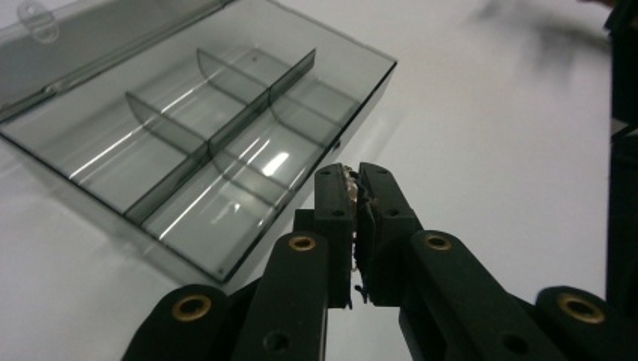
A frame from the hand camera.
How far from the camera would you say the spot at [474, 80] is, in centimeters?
Roughly 31.1 cm
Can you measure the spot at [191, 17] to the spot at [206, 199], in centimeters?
Roughly 12.2 cm
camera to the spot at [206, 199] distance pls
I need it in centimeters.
Roughly 18.3 cm
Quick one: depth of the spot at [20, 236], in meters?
Roughly 0.154 m
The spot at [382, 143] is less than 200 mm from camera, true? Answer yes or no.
No
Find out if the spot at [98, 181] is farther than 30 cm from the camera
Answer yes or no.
No
